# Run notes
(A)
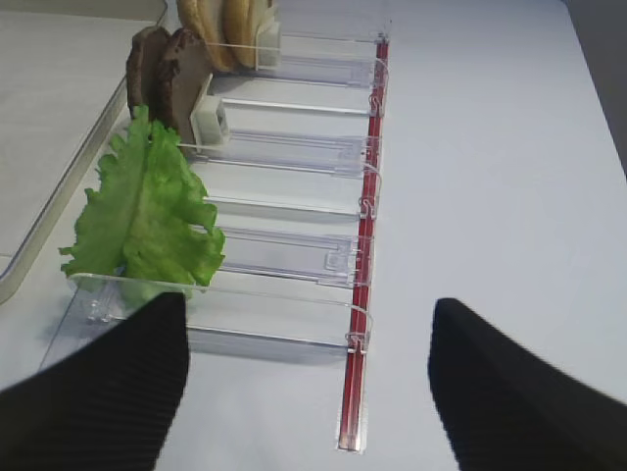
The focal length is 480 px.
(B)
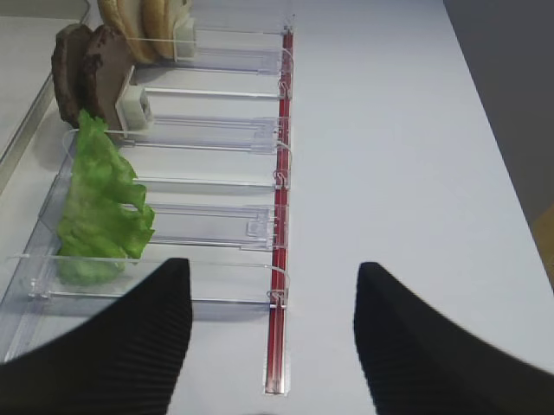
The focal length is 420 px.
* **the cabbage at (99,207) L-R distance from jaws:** left: 4.5 inches
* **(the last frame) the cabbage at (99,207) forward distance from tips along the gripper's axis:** 5.7 inches
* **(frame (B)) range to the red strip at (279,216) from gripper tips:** 8.8 inches
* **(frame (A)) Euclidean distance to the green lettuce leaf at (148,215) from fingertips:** 7.6 inches
